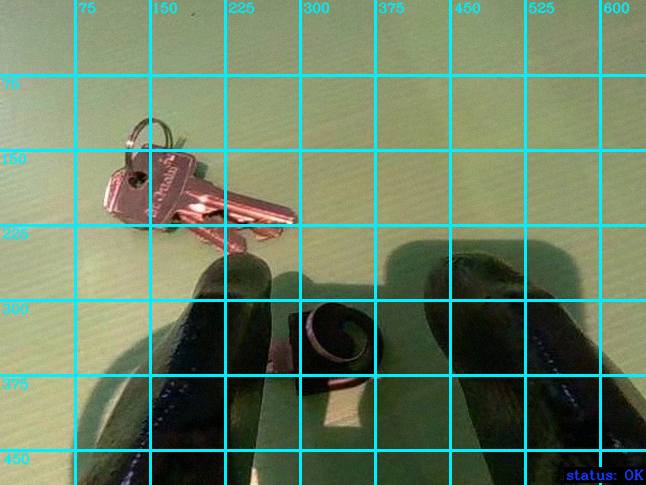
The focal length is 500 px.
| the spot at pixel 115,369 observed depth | 12.3 cm |
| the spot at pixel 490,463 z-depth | 8.4 cm |
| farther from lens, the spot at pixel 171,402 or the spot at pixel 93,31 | the spot at pixel 93,31 |
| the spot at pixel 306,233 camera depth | 13.9 cm |
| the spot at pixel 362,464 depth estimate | 10.9 cm |
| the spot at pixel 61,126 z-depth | 15.6 cm |
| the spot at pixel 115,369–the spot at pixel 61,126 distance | 8.2 cm |
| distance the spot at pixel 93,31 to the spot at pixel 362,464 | 16.3 cm |
